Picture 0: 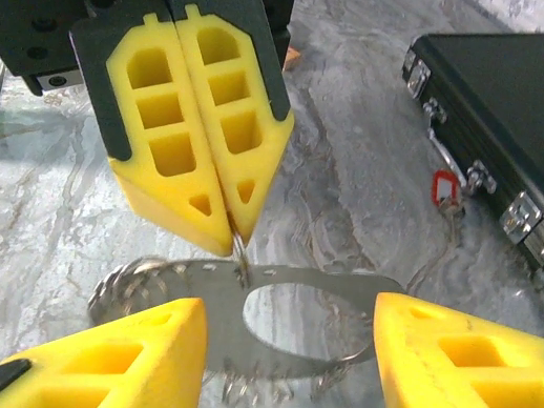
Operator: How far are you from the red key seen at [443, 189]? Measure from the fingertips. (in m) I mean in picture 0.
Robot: The red key seen at [443, 189] is 0.339 meters away.
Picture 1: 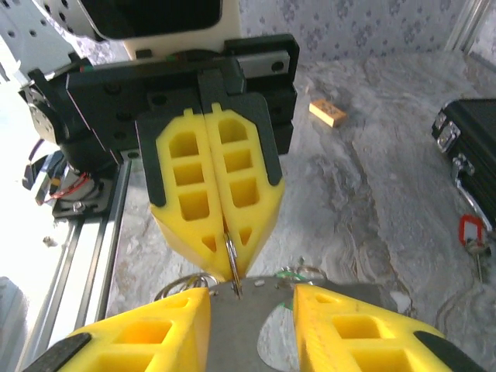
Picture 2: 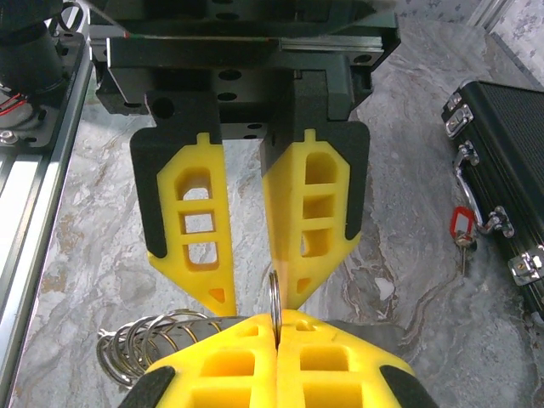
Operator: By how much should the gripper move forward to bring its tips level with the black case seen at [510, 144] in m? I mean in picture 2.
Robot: Estimated 0.279 meters.
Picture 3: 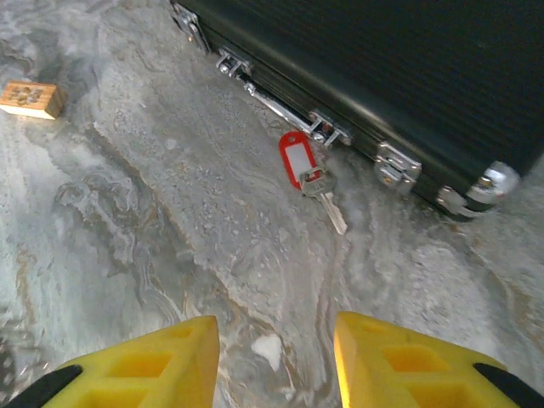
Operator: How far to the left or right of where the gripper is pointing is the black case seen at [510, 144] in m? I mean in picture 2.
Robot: My estimate is 0.257 meters to the right.
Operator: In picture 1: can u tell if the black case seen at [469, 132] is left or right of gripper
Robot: I'd say right.
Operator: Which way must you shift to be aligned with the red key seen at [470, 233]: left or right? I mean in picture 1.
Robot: Pretty sure it's right.
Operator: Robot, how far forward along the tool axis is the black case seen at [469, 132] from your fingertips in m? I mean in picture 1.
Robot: About 0.304 meters, forward only.
